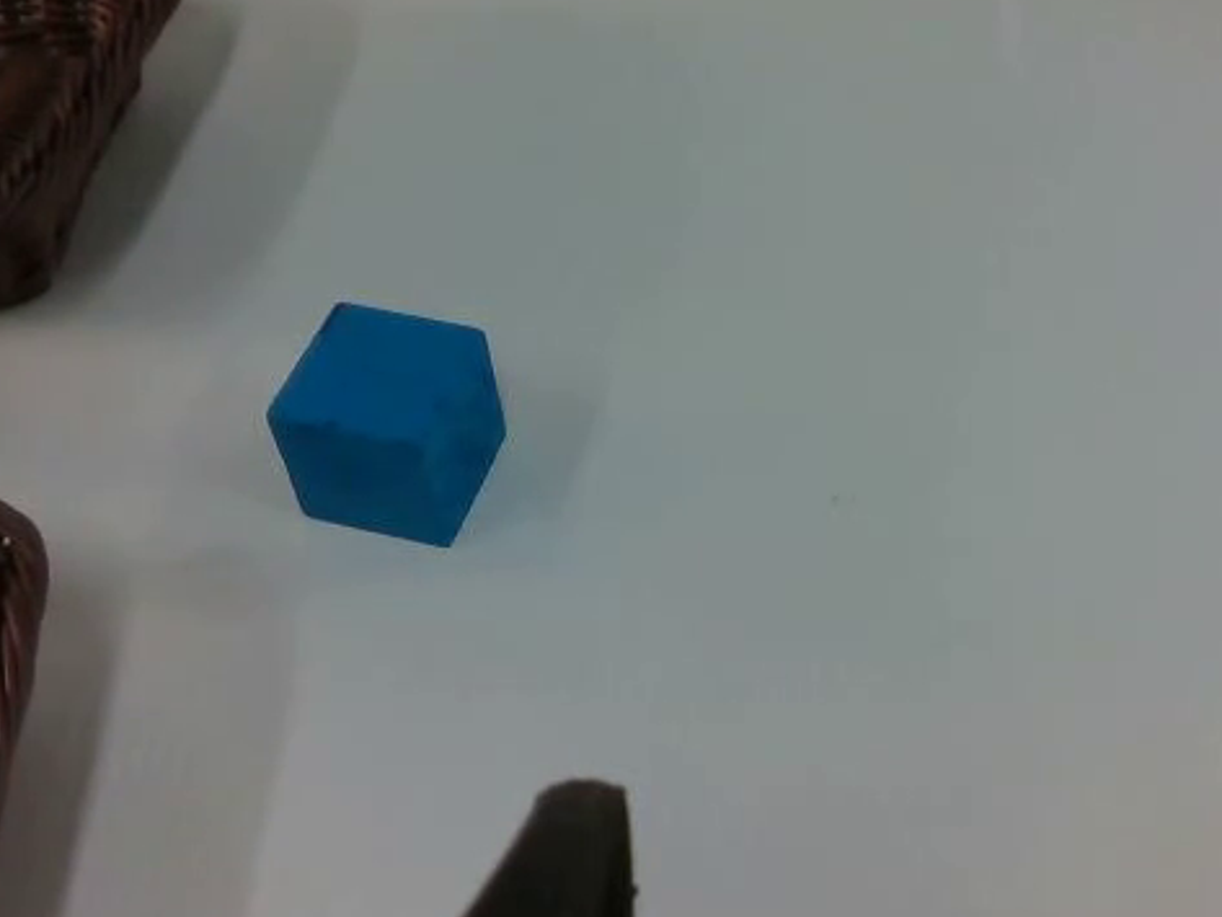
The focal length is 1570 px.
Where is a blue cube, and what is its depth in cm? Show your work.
Position in the image: (383, 419)
Opposite edges: (275, 398), (499, 446)
Span in pixels = √((499 − 275)² + (446 − 398)²) = 229 px
Actual span ≈ 7.2 cm
Distance from the camera = focal length × actual span / span in pixels = 1570 × 7.2 / 229 = 49.4 cm
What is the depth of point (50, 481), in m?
0.503
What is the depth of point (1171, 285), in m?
0.539
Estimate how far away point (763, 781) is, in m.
0.424
